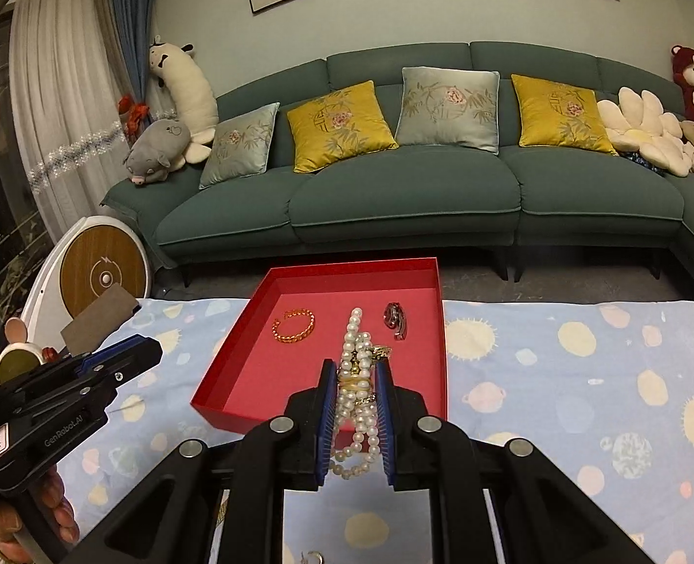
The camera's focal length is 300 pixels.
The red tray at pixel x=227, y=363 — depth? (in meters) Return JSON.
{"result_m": 0.324}

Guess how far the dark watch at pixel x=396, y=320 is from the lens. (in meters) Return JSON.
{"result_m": 0.353}

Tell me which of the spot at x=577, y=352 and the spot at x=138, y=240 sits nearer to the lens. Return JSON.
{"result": "spot at x=577, y=352"}

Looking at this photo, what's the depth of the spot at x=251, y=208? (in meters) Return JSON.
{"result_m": 0.989}

